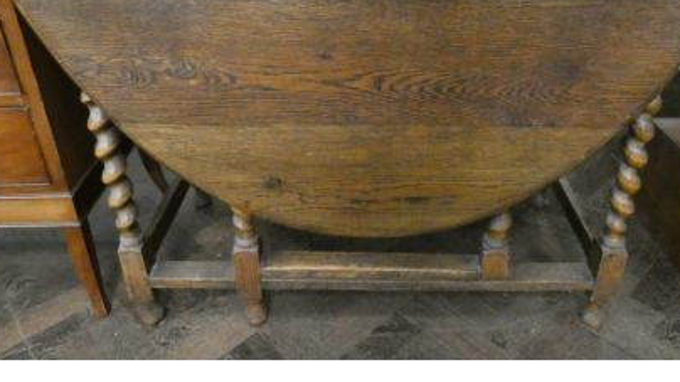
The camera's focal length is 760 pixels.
What is the Euclidean distance between the drop leaf table top located at <371, 56> and the turned table leg located at <621, 214>? Report lengths in m. The real-world distance between the drop leaf table top located at <371, 56> and the turned table leg located at <621, 214> is approximately 0.58 meters.
